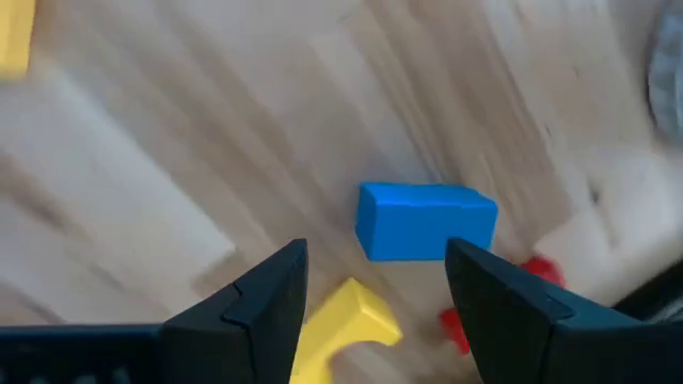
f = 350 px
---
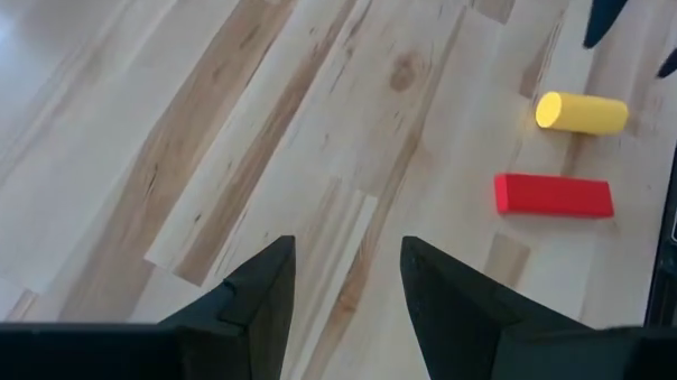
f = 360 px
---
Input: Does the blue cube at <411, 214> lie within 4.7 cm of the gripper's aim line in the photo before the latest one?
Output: yes
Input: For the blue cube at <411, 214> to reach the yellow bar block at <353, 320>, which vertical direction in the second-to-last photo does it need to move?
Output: down
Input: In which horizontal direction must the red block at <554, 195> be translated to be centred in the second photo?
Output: left
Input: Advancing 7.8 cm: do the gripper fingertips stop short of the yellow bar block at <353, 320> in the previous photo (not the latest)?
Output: no
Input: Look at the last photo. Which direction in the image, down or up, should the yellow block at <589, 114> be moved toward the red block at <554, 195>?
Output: down
